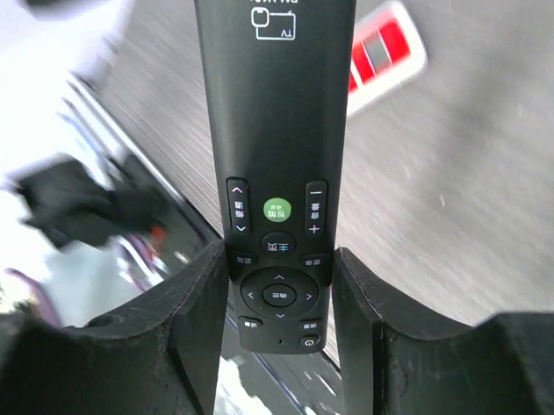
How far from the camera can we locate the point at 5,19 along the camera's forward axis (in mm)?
523

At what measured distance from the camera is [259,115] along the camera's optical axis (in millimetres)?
104

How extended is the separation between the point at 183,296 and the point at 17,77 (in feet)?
2.109

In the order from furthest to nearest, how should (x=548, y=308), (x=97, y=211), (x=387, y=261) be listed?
(x=97, y=211) → (x=387, y=261) → (x=548, y=308)

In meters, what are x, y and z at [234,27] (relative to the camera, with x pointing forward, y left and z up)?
(0.092, 0.010, 0.043)

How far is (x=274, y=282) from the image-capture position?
0.455ft

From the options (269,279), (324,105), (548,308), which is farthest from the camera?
(548,308)

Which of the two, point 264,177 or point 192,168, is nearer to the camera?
point 264,177

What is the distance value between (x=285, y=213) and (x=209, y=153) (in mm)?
332

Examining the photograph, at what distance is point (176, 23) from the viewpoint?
1.542ft

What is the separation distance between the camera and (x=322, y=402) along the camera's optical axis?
34.7 centimetres

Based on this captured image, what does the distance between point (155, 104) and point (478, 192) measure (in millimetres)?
400

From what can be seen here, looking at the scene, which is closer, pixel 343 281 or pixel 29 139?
pixel 343 281

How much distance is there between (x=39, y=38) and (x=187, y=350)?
0.641m

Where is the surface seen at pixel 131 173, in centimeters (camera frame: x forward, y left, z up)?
(52.6, 20.0, 4.7)

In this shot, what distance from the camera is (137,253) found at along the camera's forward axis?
1.703 feet

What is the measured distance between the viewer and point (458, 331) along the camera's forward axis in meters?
0.064

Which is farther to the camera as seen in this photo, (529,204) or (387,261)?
(387,261)

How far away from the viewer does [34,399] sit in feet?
0.130

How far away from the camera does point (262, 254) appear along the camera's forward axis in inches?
5.17

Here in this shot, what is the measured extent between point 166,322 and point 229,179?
2.11 inches

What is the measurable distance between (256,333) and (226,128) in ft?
0.296

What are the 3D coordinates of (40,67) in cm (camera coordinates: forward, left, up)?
(58.5, 36.0, 21.4)
